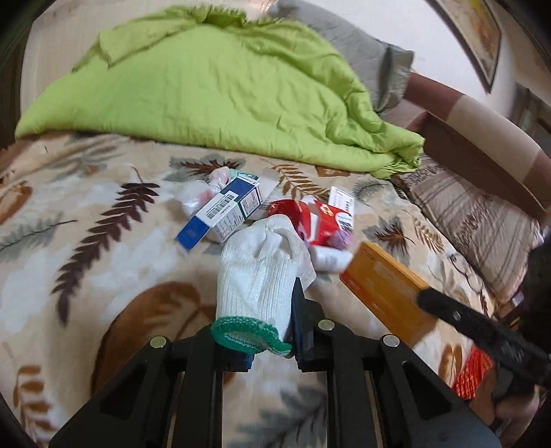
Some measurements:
- The ribbed knit cotton glove located at (262, 265) or point (303, 405), which one's closer?
- The ribbed knit cotton glove located at (262, 265)
- Point (286, 188) or point (337, 345), which one's closer?
- Point (337, 345)
- Point (136, 229) or point (248, 73), which one's closer?
- Point (136, 229)
- Point (287, 205) or point (123, 104), which one's closer?
- Point (287, 205)
- Length of the straight line joining point (248, 73) and the ribbed knit cotton glove located at (262, 265) in cm?
- 56.5 cm
